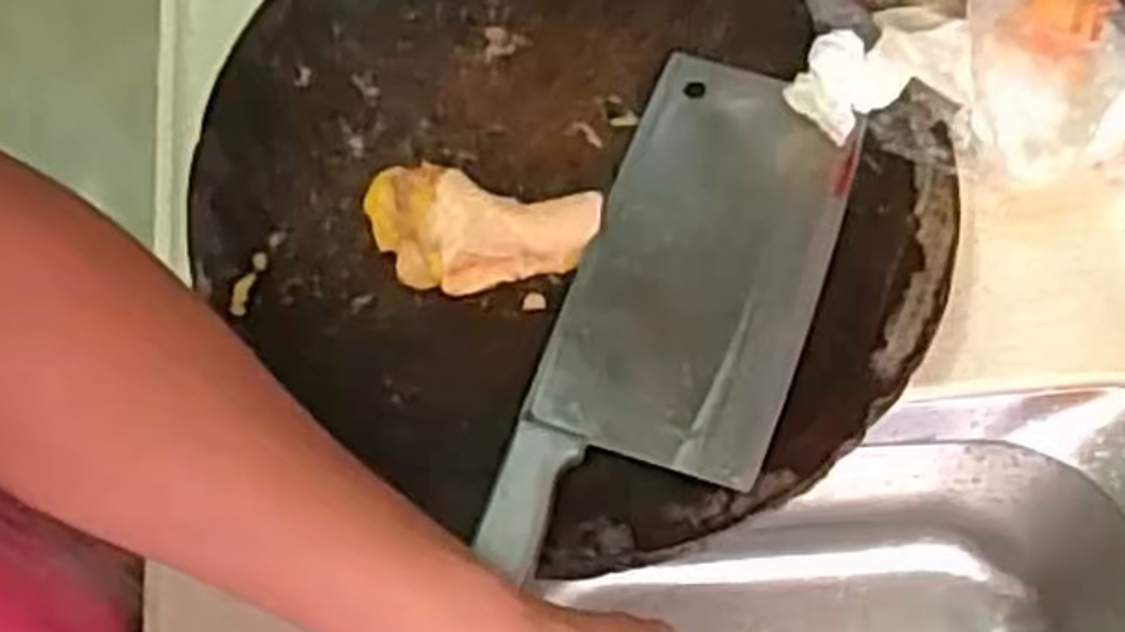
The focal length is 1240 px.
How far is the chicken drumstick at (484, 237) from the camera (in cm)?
57.9
